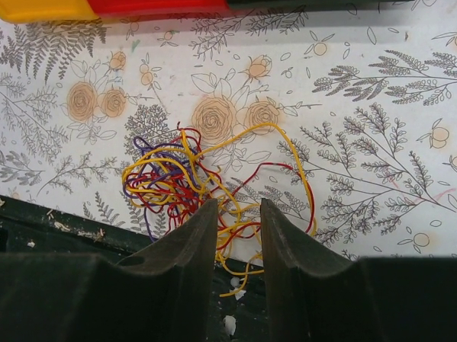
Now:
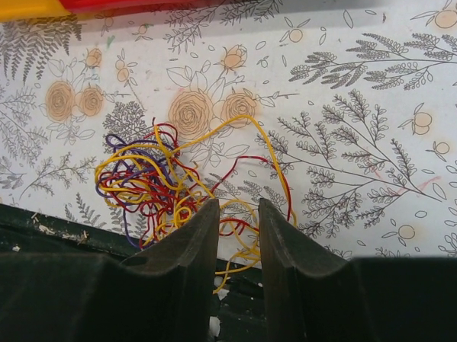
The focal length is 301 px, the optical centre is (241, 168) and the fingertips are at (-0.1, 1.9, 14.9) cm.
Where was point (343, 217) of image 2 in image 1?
[361, 224]
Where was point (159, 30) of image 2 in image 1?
[184, 36]
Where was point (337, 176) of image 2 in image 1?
[356, 184]
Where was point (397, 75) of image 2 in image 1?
[417, 90]
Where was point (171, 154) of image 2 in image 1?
[195, 158]
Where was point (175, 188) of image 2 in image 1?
[199, 191]
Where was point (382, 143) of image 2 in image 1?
[401, 155]
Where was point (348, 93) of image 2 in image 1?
[369, 106]
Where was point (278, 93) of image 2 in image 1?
[301, 103]
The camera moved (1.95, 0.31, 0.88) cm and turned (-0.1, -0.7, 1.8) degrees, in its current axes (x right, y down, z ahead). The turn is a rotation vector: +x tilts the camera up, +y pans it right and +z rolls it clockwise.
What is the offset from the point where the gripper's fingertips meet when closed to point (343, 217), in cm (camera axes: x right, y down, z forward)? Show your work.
Same point in image 1: (361, 224)
Lens distortion: small
Corrected for the turn = (361, 224) rotated by (0.1, 0.7, -1.8) degrees = (367, 220)
Shift in x = 367 - 343 = 24 px
Pixels from centre = 367 - 241 = 126 px
Depth = (focal length × move right - pixels from centre × move ahead) / shift = (301 × 1.95 - 126 × 0.88) / 24 = (586.95 - 110.88) / 24 = 476.07 / 24 = 19.8 cm
Right of the camera = (x - centre x) × depth / focal length = (343 - 241) × 19.8 / 301 = 6.7 cm
Down from the camera = (y - centre y) × depth / focal length = (217 - 168) × 19.8 / 301 = 3.2 cm
From the fingertips = (right, down, depth) - fingertips = (6.7, 3.2, 19.8) - (-0.1, 1.9, 14.9) = (6.8, 1.3, 4.9) cm
Would closing now pinch that exact spot? no
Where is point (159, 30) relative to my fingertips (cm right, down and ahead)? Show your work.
Same point in image 1: (184, 36)
Lens distortion: small
Corrected for the turn = (184, 36) rotated by (0.1, 0.7, -1.8) degrees = (184, 37)
Shift in x = 184 - 159 = 25 px
Pixels from centre = 184 - 241 = -57 px
Depth = (focal length × move right - pixels from centre × move ahead) / shift = (301 × 1.95 - (-57) × 0.88) / 25 = (586.95 - (-50.16)) / 25 = 637.11 / 25 = 25.5 cm
Right of the camera ≈ -7.0 cm
Down from the camera ≈ -11.9 cm
From the fingertips = (right, down, depth) - fingertips = (-7.0, -11.9, 25.5) - (-0.1, 1.9, 14.9) = (-6.9, -13.8, 10.6) cm
Would closing now pinch that exact spot? no
